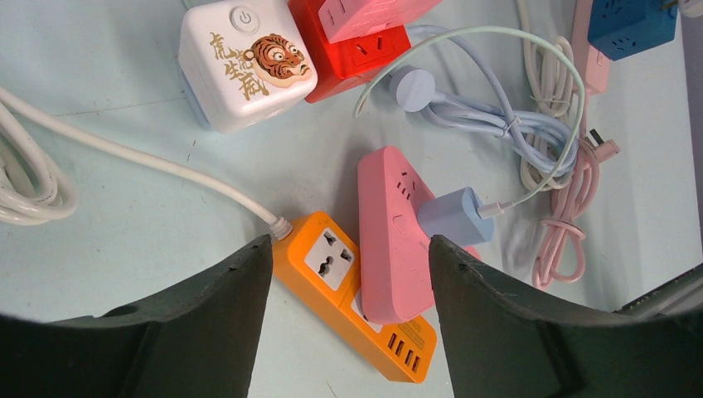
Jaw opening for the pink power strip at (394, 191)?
0.051 m
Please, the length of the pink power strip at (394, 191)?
0.133 m
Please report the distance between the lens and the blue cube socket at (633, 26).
0.379 m
